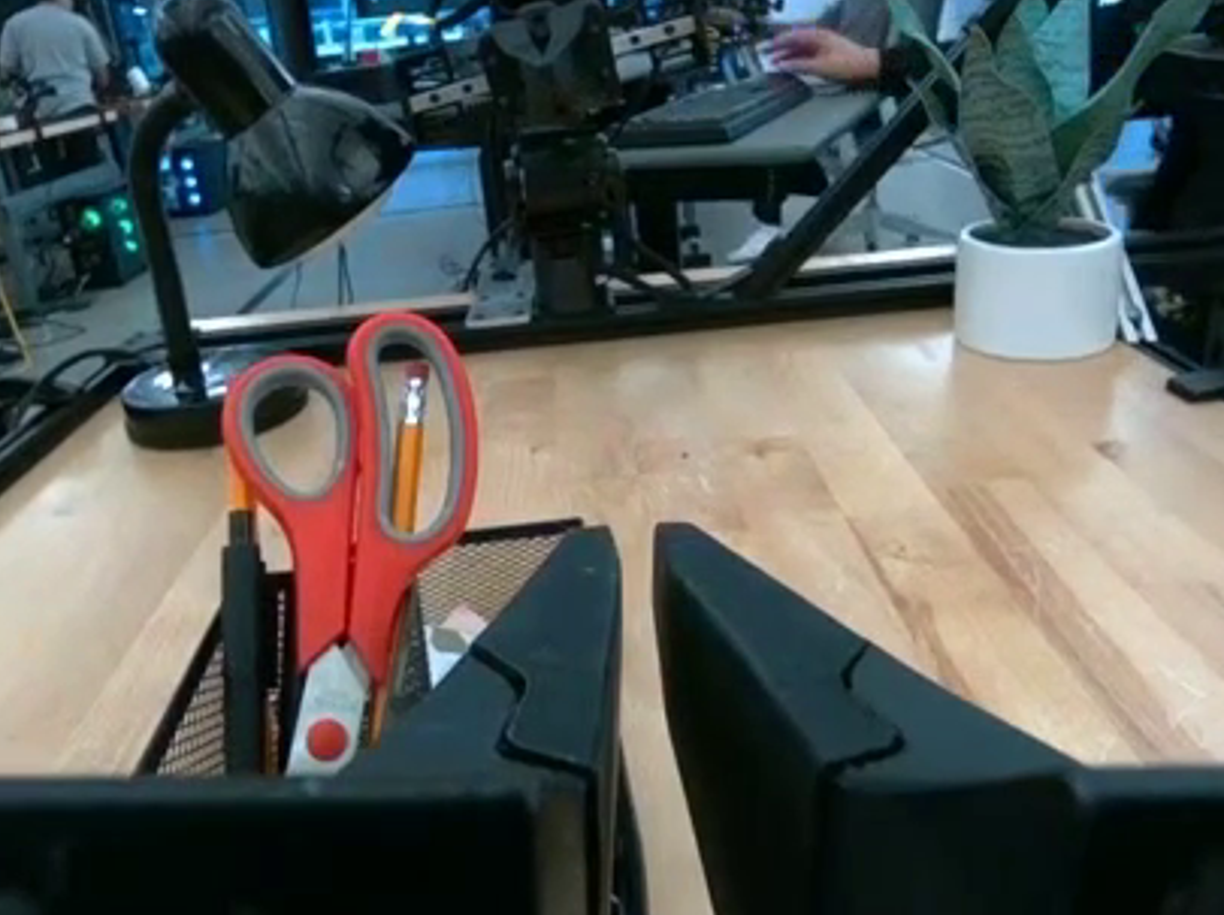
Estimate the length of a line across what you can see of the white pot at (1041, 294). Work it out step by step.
Physical size ≈ 10.0 cm
Edges: (956, 289), (1119, 289)
Apparent size = 1119 - 956 = 163 px
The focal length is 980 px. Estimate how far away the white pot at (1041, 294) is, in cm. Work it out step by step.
Distance = focal length * physical size / apparent size = 980 * 10.0 / 163 = 60.1 cm
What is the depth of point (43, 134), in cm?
417.1
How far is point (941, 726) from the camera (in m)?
0.06
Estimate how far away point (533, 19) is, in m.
0.57
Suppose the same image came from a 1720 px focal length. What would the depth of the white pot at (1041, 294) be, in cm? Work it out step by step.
Distance = focal length * physical size / apparent size = 1720 * 10.0 / 163 = 105.5 cm
